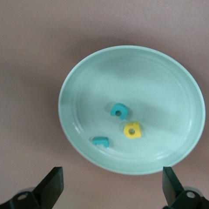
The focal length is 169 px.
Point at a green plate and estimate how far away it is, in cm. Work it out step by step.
Location: (175, 91)
Edges: (58, 110), (205, 110)
Span in pixels = 205 - 58 = 147 px
True span ≈ 19.3 cm
Distance = focal length · true span / span in pixels = 169 · 19.3 / 147 = 22.2 cm
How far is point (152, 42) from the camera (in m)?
0.206
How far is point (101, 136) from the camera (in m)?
0.269
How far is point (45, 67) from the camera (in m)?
0.235
